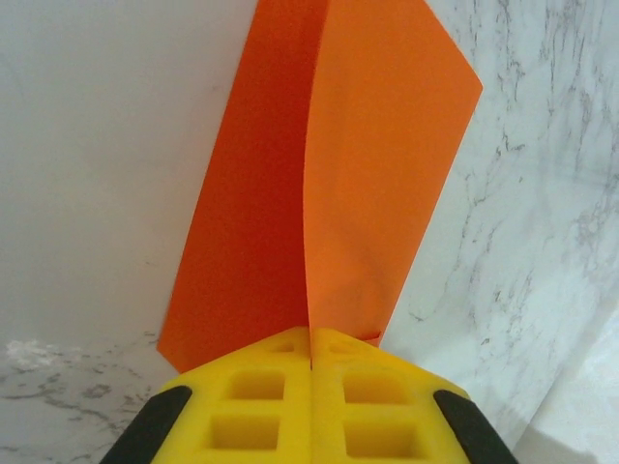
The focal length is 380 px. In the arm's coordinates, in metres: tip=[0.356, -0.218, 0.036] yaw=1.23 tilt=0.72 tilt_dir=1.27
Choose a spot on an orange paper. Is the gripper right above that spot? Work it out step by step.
Orange paper: pixel (355, 94)
Where the gripper would land: (271, 313)
Gap right in the image ≈ 0.035 m
Gap up in the image ≈ 0.055 m
Image right, in the arm's axes = (cos(yaw), sin(yaw)) = (cos(1.23), sin(1.23)) = (0.334, 0.942)
Image up, in the arm's axes = (-sin(yaw), cos(yaw)) = (-0.942, 0.334)
Move = gap right × image right + gap up × image up = 0.035 × (0.334, 0.942) + 0.055 × (-0.942, 0.334) = (-0.040, 0.051) m
Target = tip + move = (0.356, -0.218) + (-0.040, 0.051) = (0.316, -0.167) m
Distance to move = √((-0.040)² + 0.051²) = 0.065 m
Lined up (within 0.02 m)? 0.065 ≥ 0.02, so no
